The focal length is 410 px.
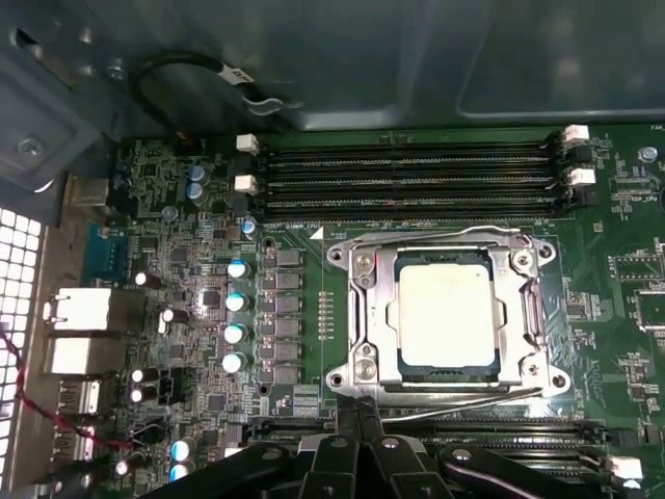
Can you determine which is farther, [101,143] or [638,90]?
[101,143]

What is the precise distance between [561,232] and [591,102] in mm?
59

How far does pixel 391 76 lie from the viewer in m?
0.17

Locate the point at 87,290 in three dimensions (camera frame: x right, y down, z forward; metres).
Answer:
(-0.099, 0.014, 0.164)

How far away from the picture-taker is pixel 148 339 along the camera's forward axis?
0.19 meters

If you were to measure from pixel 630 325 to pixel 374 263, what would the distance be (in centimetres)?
11.4

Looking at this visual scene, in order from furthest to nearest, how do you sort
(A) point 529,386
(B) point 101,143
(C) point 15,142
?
(B) point 101,143 → (A) point 529,386 → (C) point 15,142

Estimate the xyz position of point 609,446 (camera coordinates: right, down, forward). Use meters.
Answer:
(0.106, 0.074, 0.156)

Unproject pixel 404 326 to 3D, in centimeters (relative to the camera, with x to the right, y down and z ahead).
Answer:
(3.1, 3.1, 17.5)

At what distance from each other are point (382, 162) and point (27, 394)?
17.4 cm

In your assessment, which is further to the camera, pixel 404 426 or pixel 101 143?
pixel 101 143

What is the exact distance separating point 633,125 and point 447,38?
116mm

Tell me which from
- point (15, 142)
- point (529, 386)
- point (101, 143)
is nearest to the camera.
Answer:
point (15, 142)

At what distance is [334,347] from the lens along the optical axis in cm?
18.2

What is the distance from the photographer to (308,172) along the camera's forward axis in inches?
7.72

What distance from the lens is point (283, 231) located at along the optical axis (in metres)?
0.20

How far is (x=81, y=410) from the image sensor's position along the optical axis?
169mm

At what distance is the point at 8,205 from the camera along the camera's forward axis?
14.8 cm

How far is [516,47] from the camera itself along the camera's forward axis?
149 mm

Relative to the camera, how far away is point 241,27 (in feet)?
0.47

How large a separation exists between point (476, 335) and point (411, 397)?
0.04 metres

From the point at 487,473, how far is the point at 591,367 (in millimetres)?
106
